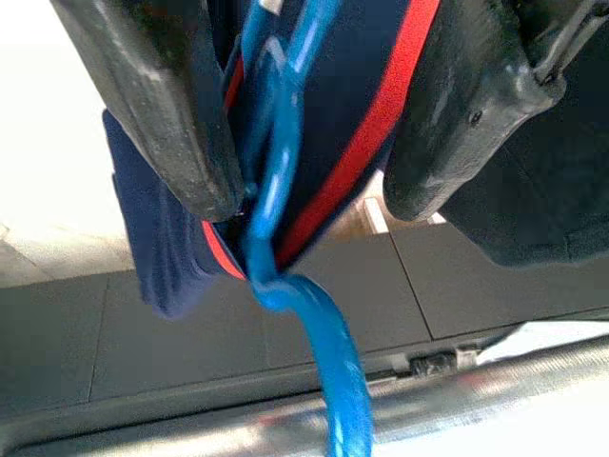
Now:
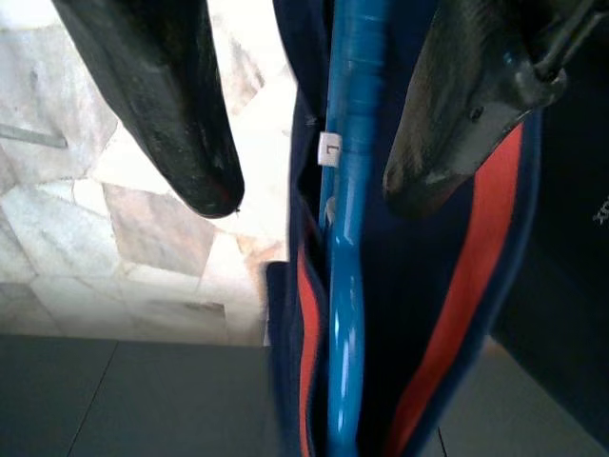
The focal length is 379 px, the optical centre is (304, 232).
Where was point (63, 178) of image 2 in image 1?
out of view
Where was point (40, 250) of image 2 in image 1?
out of view
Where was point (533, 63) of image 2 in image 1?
on the gripper
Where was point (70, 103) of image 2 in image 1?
out of view
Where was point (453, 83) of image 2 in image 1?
on the gripper
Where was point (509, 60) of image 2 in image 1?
on the gripper
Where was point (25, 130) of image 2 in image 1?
out of view
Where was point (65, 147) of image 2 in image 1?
out of view
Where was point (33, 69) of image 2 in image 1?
out of view
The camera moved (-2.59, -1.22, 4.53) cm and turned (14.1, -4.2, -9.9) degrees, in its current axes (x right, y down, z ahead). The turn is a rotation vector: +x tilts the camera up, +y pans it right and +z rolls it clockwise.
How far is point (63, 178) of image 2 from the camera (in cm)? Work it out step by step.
In image 1: out of view, so can't triangulate
Estimated depth ≈ 94.8 cm
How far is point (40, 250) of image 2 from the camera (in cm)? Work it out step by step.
In image 1: out of view, so can't triangulate
Estimated depth ≈ 109.7 cm
